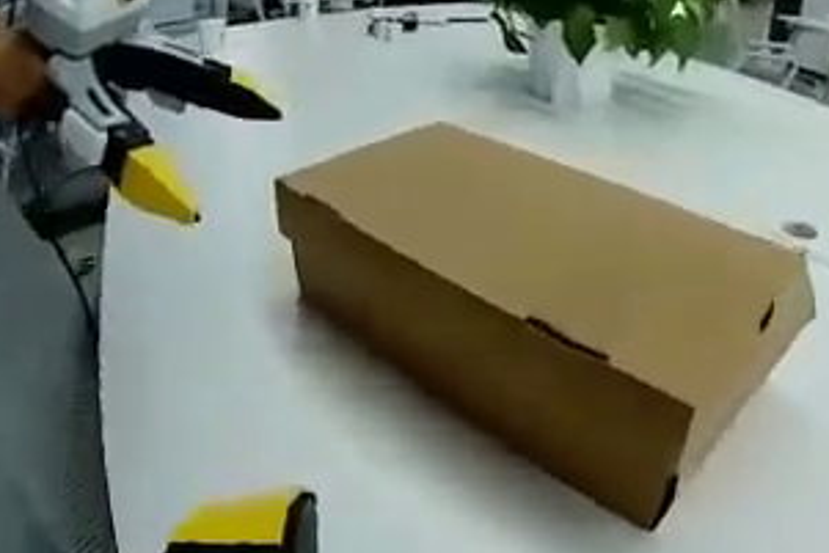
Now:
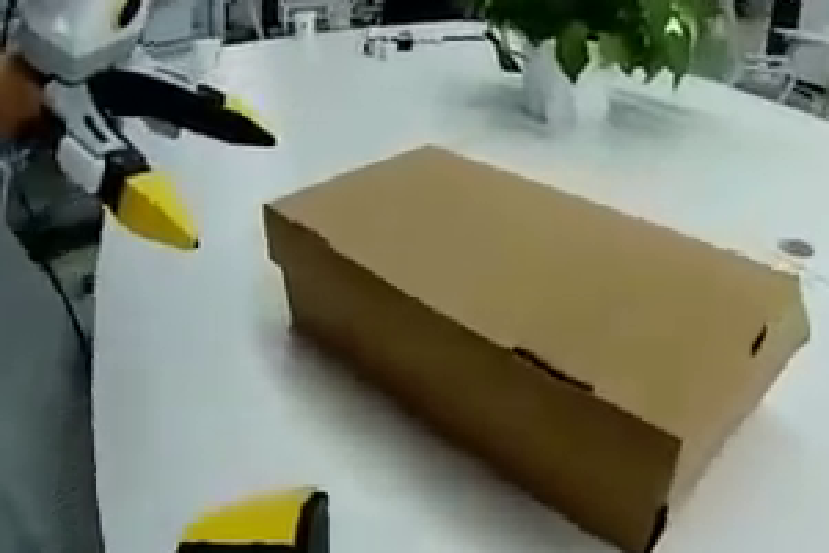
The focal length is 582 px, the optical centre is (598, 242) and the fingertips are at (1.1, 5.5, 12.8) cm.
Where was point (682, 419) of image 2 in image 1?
[693, 389]
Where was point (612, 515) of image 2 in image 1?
[623, 488]
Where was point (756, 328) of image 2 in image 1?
[764, 305]
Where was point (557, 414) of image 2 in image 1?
[571, 385]
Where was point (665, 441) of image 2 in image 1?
[677, 409]
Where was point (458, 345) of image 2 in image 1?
[471, 316]
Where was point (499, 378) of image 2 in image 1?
[513, 349]
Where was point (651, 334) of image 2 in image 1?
[663, 307]
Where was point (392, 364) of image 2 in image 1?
[405, 338]
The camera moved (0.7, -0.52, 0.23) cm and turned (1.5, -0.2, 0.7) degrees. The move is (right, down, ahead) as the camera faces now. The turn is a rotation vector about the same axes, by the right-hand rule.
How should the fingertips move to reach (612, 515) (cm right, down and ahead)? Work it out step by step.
Same point in image 1: (623, 488)
Lens distortion: large, but it mostly cancels out here
Without the rotation = (623, 488) rotated by (-1.5, 0.2, -0.7) degrees = (628, 506)
Parallax in x = 628 - 612 = 16 px
Pixels from centre = 628 - 598 = 30 px
Depth = (focal length · move right - pixels from centre · move ahead) / parallax = (582 · 0.7 - 30 · 0.23) / 16 = (407.4 - 6.9) / 16 = 400.5 / 16 = 25.0 cm
Right of the camera ≈ 0.7 cm
Down from the camera ≈ 12.8 cm
Offset = (right, down, depth) - fingertips = (0.7, 12.8, 25.0) - (1.1, 5.5, 12.8) = (-0.4, 7.3, 12.2) cm
If I closed now, would that point be between the fingertips? no
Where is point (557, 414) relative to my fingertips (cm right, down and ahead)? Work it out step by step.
Same point in image 1: (571, 385)
Lens distortion: small
Without the rotation = (571, 385) rotated by (-1.5, 0.2, -0.7) degrees = (575, 402)
Parallax in x = 575 - 557 = 18 px
Pixels from centre = 575 - 598 = -23 px
Depth = (focal length · move right - pixels from centre · move ahead) / parallax = (582 · 0.7 - (-23) · 0.23) / 18 = (407.4 - (-5.29)) / 18 = 412.69 / 18 = 22.9 cm
Right of the camera ≈ -1.7 cm
Down from the camera ≈ 7.0 cm
Offset = (right, down, depth) - fingertips = (-1.7, 7.0, 22.9) - (1.1, 5.5, 12.8) = (-2.8, 1.5, 10.1) cm
If I closed now, would that point be between the fingertips? no
